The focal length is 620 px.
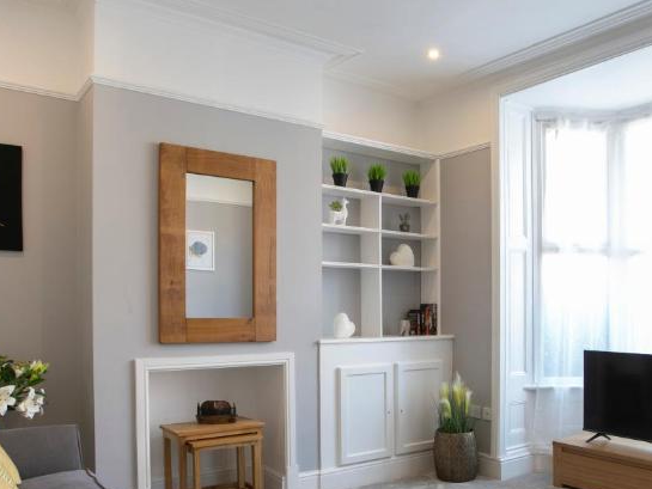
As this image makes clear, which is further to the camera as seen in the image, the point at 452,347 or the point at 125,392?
the point at 452,347

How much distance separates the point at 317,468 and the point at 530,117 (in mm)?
2993

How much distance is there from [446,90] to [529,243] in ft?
4.48

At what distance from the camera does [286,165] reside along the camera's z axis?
4.04 m

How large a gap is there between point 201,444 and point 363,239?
6.49 feet

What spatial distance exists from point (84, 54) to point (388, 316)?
2675 millimetres

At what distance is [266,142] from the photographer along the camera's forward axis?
3.98 meters

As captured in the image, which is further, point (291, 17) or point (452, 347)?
point (452, 347)

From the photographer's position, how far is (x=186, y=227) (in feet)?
12.0

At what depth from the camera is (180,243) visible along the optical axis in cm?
359

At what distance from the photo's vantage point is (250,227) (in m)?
3.87

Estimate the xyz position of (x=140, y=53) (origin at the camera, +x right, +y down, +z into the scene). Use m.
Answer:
(-1.02, -1.05, 3.61)

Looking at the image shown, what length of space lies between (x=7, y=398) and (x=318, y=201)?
2.12 metres

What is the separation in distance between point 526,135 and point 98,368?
3.35m

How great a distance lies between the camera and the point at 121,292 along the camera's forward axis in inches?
135

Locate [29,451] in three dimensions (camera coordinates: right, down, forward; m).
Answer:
(-1.30, 0.92, 2.76)

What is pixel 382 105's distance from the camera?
4.92 meters

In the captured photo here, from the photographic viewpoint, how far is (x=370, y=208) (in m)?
4.60

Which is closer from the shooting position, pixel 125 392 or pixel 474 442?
pixel 125 392

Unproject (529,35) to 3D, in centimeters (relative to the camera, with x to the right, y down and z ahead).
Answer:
(130, -132, 394)

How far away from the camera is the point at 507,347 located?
4.31 metres
